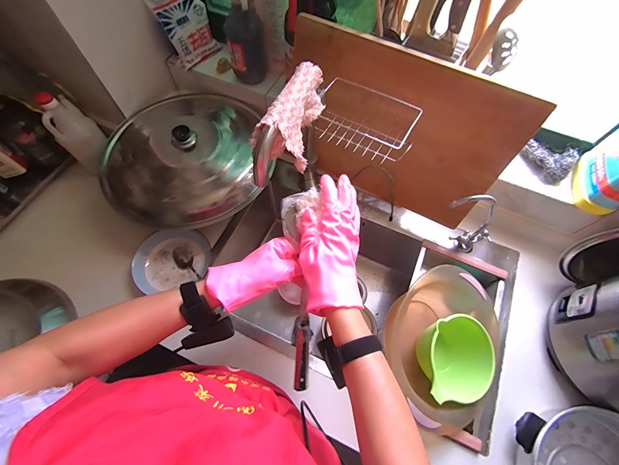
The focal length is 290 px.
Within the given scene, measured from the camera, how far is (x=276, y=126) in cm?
40.6

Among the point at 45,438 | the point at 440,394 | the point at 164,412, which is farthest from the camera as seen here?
the point at 440,394

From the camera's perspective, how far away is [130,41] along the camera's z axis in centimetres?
71.0

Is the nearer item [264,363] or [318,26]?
[318,26]

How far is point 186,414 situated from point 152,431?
0.141 feet

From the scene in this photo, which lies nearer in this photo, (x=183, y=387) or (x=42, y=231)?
(x=183, y=387)

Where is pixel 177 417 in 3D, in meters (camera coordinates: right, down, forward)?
(-0.125, 0.175, 0.278)

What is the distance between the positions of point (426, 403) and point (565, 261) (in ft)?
1.398

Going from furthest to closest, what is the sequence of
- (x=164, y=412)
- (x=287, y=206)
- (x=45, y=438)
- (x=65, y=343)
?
(x=287, y=206) > (x=65, y=343) > (x=164, y=412) > (x=45, y=438)

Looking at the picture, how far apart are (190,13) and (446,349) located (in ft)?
3.303

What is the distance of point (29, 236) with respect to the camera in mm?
721

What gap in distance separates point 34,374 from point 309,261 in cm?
32.0

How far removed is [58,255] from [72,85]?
1.398 feet

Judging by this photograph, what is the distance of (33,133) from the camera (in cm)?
67.2

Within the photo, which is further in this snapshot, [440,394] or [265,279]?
[440,394]

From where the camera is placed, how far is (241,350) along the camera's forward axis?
0.698 metres

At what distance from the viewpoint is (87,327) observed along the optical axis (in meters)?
0.353

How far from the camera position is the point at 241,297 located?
41.9 centimetres

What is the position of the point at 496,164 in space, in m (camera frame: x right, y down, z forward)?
(0.350, -0.127, 0.552)

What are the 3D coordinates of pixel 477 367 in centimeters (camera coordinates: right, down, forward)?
(34.8, 27.9, 61.0)

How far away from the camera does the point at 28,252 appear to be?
2.357 ft

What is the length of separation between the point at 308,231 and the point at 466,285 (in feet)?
1.328

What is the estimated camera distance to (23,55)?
2.189 feet
